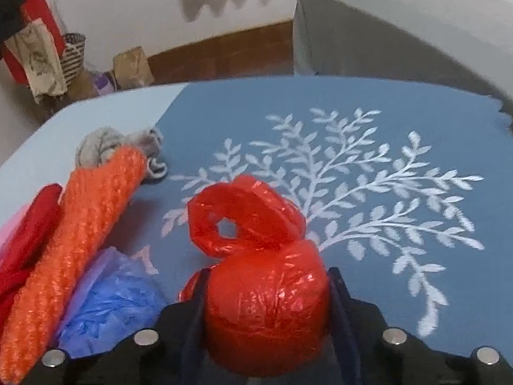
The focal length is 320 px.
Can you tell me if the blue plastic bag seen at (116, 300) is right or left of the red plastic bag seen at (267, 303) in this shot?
left

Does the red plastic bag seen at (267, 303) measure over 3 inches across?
nope

